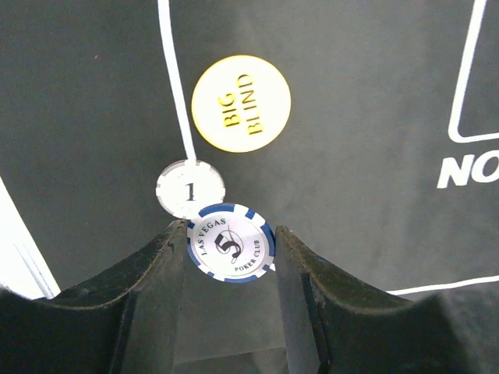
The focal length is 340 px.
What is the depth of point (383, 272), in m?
0.249
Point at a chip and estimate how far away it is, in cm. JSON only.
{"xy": [231, 247], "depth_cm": 14.7}
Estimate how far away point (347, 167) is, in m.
0.202
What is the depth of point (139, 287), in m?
0.079
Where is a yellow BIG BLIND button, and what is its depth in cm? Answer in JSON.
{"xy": [240, 101], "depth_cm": 17.1}
